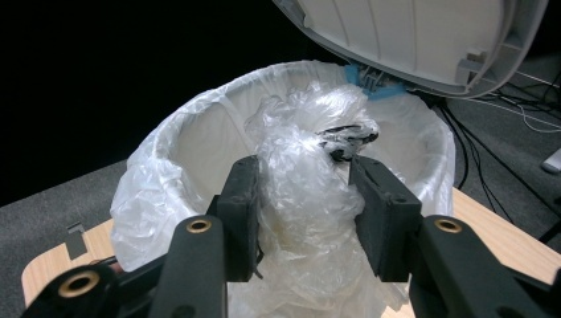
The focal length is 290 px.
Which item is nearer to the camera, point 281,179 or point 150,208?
point 281,179

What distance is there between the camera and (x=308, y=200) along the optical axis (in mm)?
96

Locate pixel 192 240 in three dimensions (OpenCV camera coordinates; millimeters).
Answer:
(-20, 18, 64)

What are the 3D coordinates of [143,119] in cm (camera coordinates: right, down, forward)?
(-51.5, -14.6, 108.2)

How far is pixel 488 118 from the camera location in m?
1.648

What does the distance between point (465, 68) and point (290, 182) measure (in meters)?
0.138

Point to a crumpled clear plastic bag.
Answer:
[304,199]

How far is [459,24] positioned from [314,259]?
149 millimetres

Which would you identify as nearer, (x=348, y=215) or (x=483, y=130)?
(x=348, y=215)

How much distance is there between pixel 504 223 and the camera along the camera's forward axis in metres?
0.440

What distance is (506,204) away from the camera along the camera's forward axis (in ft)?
4.015

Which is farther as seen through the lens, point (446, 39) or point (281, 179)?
point (446, 39)

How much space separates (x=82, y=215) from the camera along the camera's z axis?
118.7 centimetres

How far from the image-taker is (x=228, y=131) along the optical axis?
0.934 ft

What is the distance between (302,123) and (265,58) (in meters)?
1.157

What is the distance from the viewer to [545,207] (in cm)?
121.4

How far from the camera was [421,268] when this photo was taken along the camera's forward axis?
69 millimetres

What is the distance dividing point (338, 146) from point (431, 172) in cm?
10.0
